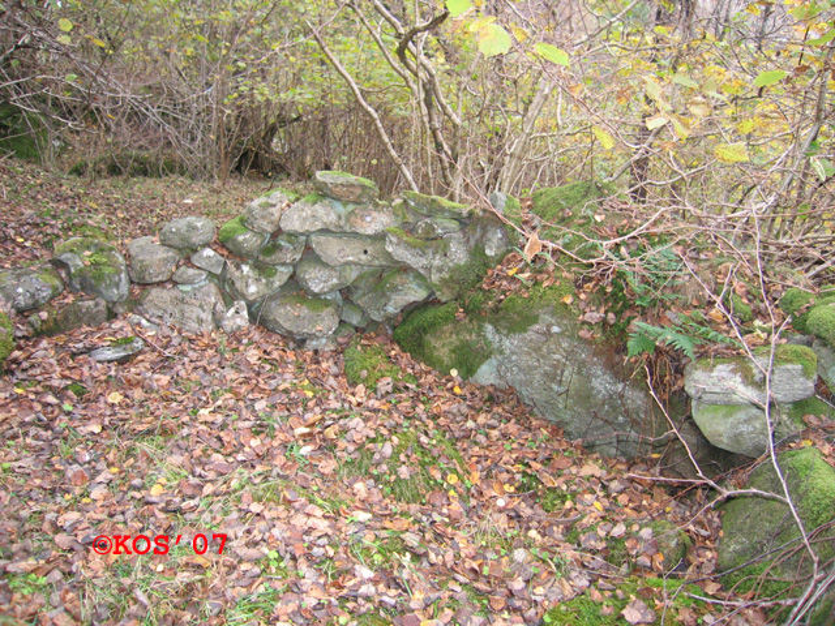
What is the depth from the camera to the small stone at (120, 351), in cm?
370.5
